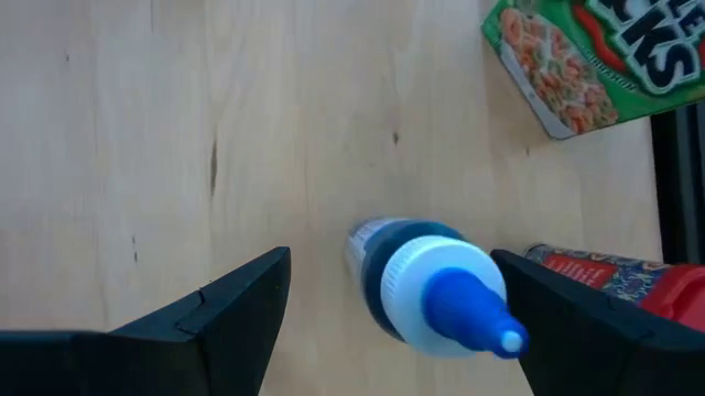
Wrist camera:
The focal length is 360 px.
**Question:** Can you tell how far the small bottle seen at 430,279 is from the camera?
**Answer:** 3.1 inches

